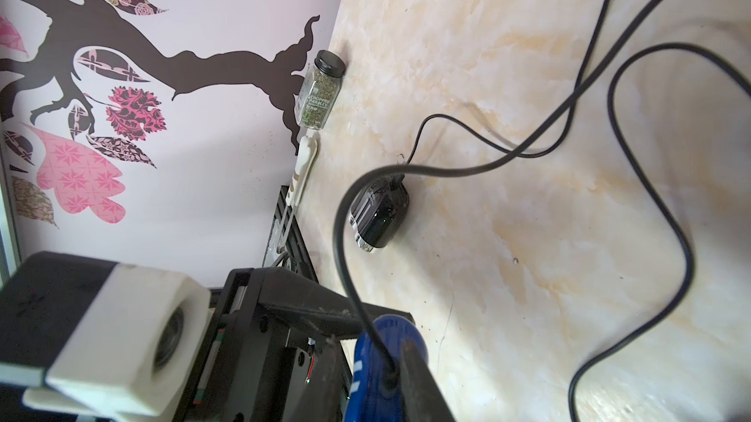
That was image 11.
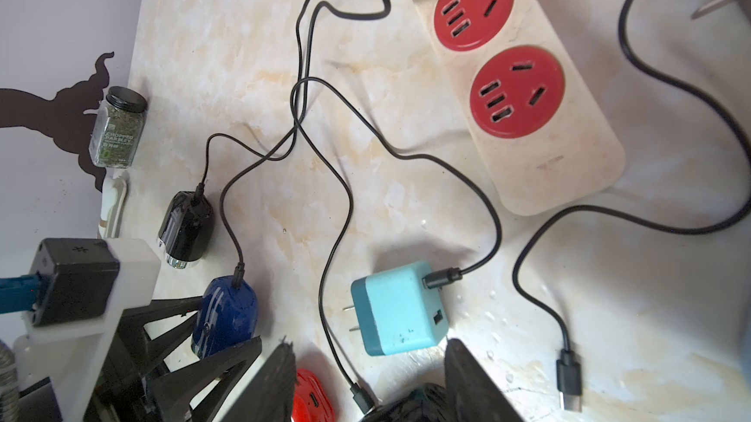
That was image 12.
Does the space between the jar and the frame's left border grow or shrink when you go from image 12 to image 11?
Grow.
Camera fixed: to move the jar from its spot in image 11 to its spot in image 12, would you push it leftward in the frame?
Yes.
